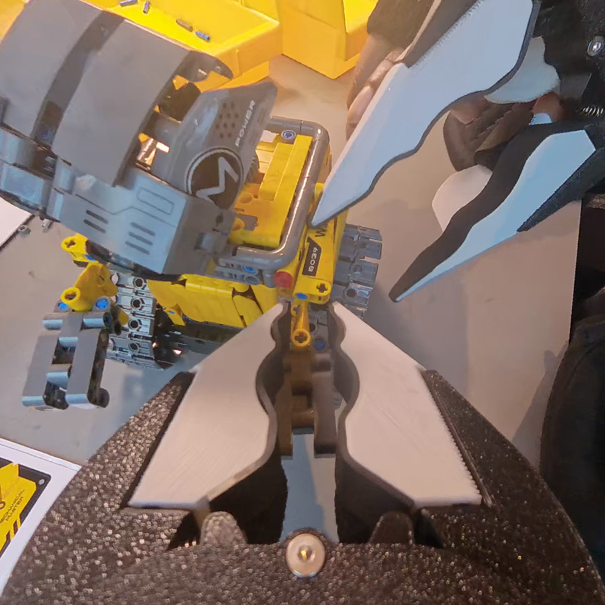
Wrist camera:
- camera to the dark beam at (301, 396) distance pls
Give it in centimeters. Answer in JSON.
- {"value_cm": 12.7}
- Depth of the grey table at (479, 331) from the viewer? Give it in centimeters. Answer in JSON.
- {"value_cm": 24.7}
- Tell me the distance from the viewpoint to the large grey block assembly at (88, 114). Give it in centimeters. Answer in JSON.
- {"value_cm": 9.8}
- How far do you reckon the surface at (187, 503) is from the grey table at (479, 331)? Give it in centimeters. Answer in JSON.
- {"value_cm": 24.3}
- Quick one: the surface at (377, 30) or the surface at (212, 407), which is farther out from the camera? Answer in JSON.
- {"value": "surface at (377, 30)"}
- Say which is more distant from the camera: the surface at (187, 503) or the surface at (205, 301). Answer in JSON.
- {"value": "surface at (205, 301)"}
